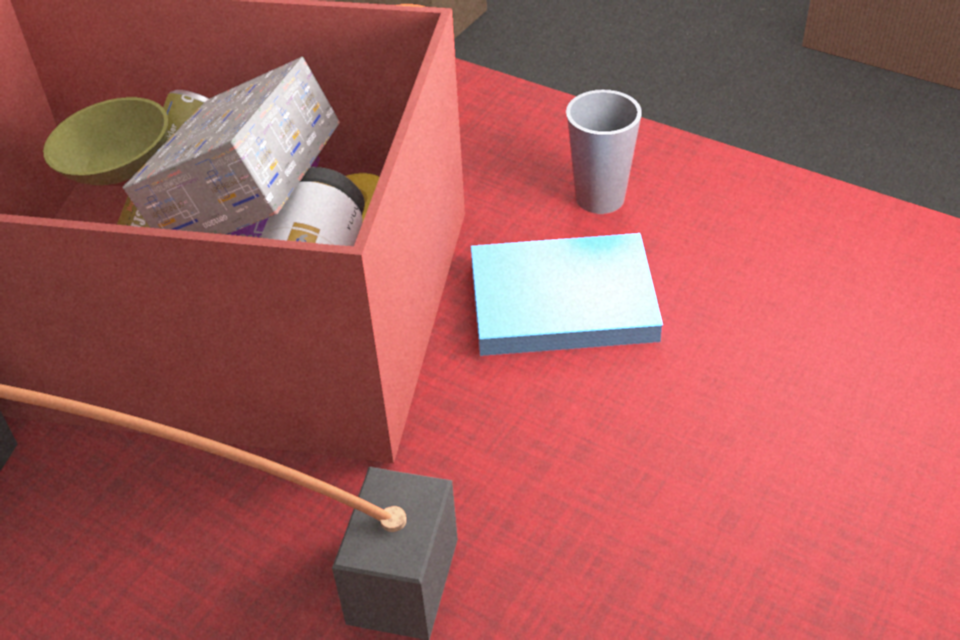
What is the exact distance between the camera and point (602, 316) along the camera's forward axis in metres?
0.97

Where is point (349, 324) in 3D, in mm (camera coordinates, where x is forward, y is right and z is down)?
(792, -89, 3)

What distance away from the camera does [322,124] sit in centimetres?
91.6

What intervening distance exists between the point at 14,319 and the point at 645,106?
1842 millimetres

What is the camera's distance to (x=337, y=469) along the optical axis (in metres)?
0.90

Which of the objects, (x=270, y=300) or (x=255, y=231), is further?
(x=255, y=231)

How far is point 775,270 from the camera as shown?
1.03 meters

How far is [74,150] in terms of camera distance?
95.1cm

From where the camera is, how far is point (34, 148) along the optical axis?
1071mm

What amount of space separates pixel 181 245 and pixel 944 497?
580 mm

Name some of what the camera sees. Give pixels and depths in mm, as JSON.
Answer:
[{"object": "cup", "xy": [602, 150], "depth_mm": 1034}]

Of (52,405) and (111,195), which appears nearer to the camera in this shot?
(52,405)

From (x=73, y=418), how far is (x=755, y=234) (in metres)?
0.62

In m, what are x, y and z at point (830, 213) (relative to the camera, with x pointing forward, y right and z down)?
(1.086, 0.329, -0.100)

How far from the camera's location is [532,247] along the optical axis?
103.6 cm

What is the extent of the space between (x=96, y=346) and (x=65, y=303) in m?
0.04

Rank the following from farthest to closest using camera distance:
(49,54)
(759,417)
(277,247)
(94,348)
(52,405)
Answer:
(49,54) → (759,417) → (94,348) → (277,247) → (52,405)

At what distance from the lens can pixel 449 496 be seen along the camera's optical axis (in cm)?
79.4
